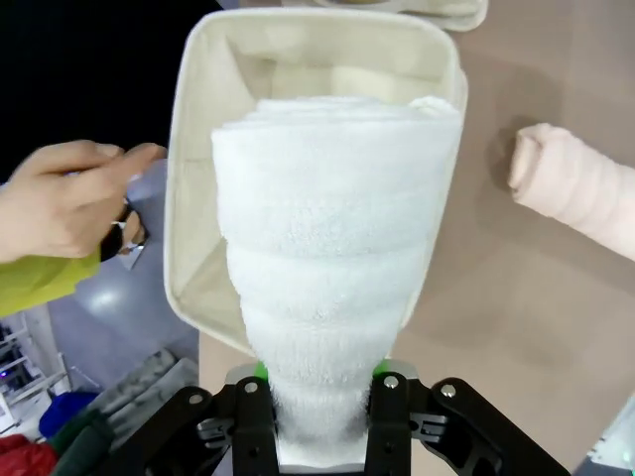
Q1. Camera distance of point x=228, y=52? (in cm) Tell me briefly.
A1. From where the picture was taken, point x=228, y=52 is about 28.6 cm away.

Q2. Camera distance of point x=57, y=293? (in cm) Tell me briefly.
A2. From where the picture was taken, point x=57, y=293 is about 124.8 cm away.

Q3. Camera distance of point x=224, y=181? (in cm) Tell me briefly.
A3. From where the picture was taken, point x=224, y=181 is about 8.8 cm away.

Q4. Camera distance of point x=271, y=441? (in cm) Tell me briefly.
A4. From where the picture was taken, point x=271, y=441 is about 8.4 cm away.

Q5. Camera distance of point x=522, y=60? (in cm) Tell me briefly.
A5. From where the picture was taken, point x=522, y=60 is about 26.4 cm away.

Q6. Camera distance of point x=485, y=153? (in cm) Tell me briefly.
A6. From where the picture was taken, point x=485, y=153 is about 30.4 cm away.

